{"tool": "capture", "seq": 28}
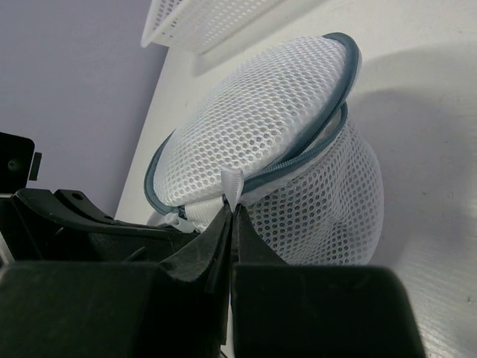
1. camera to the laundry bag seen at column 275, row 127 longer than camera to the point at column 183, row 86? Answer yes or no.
No.
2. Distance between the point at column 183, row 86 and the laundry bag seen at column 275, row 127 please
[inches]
19.8
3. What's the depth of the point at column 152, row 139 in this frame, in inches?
25.7
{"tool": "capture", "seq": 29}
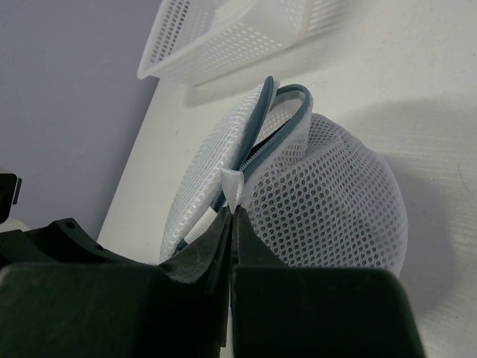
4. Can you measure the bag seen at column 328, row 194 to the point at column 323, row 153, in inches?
0.9
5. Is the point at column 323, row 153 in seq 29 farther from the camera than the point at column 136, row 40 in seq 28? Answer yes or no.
No.
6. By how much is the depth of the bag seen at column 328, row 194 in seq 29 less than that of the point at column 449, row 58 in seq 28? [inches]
2.0
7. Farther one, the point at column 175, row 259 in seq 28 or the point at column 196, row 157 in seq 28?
point at column 196, row 157 in seq 28
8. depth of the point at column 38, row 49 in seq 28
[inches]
24.4
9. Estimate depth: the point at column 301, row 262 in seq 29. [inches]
6.2
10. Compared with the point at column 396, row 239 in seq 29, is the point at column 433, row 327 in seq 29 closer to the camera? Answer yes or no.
No.
